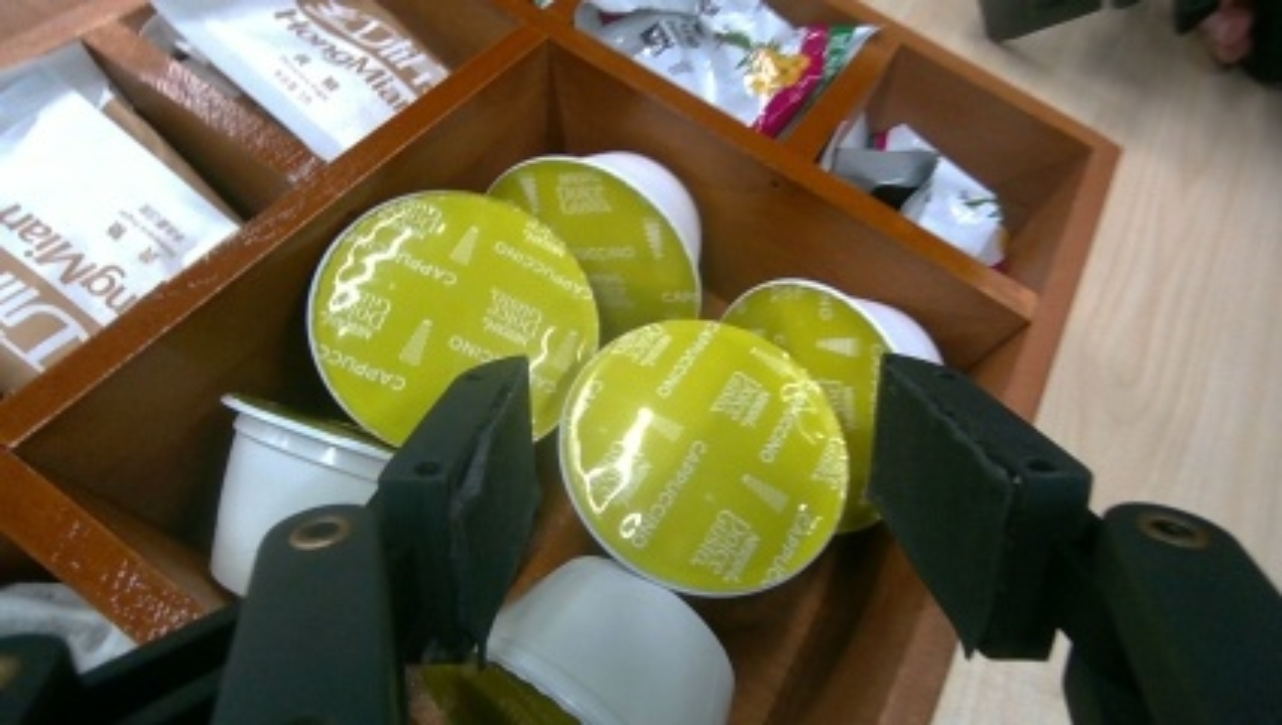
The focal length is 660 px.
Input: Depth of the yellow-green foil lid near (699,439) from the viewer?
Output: About 11.5 centimeters.
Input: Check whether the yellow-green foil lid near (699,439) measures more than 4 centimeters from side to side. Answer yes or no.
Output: Yes.
